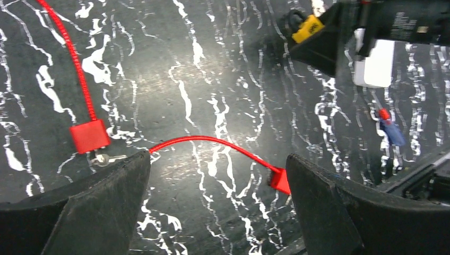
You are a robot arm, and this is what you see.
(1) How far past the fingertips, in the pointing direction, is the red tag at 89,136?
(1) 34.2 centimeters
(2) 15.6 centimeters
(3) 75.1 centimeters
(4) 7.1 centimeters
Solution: (4) 7.1 centimeters
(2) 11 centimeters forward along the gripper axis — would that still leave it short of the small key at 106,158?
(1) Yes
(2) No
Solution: (2) No
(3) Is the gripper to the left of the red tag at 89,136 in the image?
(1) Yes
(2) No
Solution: (2) No
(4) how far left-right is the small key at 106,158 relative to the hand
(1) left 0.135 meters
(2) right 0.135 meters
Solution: (1) left 0.135 meters
